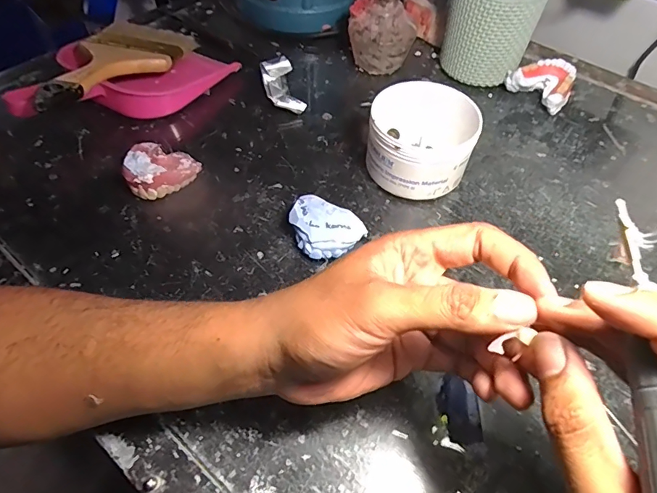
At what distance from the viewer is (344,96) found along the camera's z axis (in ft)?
1.591

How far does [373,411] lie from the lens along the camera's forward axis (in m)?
0.286

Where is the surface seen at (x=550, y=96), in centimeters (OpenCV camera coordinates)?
(23.0, -15.5, 45.9)

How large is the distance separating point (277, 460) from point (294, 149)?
0.909 feet

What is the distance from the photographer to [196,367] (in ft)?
0.713

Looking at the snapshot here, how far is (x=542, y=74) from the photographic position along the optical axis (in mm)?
479

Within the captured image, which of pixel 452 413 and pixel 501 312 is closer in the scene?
pixel 501 312

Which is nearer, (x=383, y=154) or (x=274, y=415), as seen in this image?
(x=274, y=415)

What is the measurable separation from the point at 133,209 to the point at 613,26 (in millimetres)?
559

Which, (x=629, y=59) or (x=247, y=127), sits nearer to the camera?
(x=247, y=127)

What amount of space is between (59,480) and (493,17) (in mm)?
1166

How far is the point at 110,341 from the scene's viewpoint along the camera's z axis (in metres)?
0.223

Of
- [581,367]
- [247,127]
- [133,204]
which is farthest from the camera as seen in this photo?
[247,127]

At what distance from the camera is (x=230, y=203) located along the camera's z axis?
387mm

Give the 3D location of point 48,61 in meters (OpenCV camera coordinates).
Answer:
(-0.318, -0.210, 0.505)

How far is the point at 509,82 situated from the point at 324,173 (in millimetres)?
241

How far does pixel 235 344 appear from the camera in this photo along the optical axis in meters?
0.214

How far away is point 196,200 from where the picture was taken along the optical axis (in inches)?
15.32

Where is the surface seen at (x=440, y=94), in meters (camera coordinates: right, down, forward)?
(0.094, -0.128, 0.374)

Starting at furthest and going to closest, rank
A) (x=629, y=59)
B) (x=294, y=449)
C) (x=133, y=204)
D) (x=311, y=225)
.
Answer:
(x=629, y=59) > (x=133, y=204) > (x=311, y=225) > (x=294, y=449)

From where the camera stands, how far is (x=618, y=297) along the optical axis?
14.5 cm

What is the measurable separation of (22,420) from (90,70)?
12.54 inches

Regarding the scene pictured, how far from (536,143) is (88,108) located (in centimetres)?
45.5
